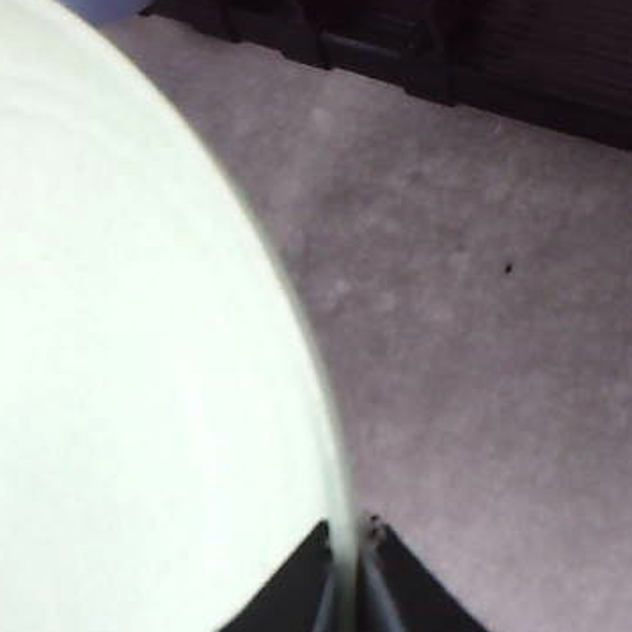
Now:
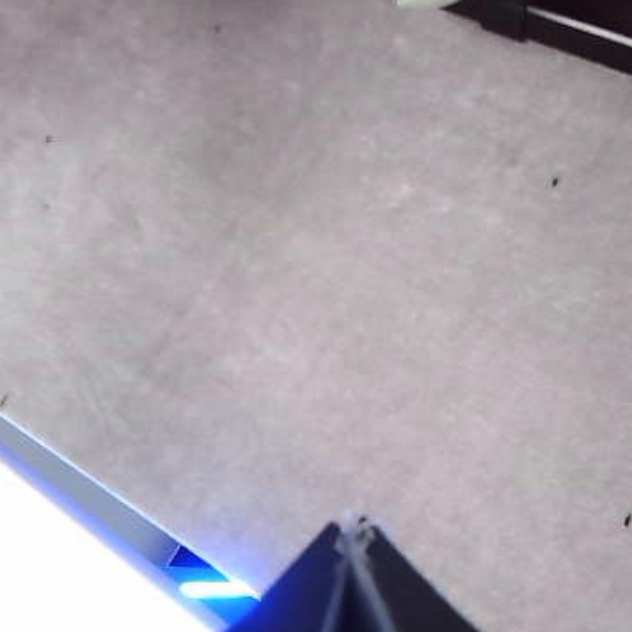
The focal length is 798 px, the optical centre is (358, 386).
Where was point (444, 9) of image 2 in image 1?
[364, 74]
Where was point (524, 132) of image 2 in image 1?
[468, 212]
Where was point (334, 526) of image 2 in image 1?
on the gripper
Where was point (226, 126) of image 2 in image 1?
hidden
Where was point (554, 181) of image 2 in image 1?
[508, 267]
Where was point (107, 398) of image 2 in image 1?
hidden
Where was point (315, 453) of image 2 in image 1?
hidden
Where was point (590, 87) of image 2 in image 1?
[537, 154]
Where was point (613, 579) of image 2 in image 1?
out of view
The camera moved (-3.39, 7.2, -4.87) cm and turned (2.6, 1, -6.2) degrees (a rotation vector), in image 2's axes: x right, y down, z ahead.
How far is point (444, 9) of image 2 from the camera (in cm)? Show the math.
Match in image 1: (364, 74)
Lens distortion: small
Without the rotation = (364, 74) rotated by (-2.6, -1, 6.2) degrees = (381, 117)
Disparity in y = 117 − 9 = 108 px
Pixels from centre = 117 − 386 = -269 px
Depth = (focal length × move down − pixels from centre × move ahead) / disparity = (798 × 7.2 − (-269) × (-4.87)) / 108 = (5745.6 − 1310.03) / 108 = 4435.57 / 108 = 41.1 cm
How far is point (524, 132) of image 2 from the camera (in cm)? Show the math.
Match in image 1: (468, 212)
Lens distortion: small
Without the rotation = (468, 212) rotated by (-2.6, -1, 6.2) degrees = (469, 262)
Disparity in y = 262 − 132 = 130 px
Pixels from centre = 262 − 386 = -124 px
Depth = (focal length × move down − pixels from centre × move ahead) / disparity = (798 × 7.2 − (-124) × (-4.87)) / 130 = (5745.6 − 603.88) / 130 = 5141.72 / 130 = 39.6 cm
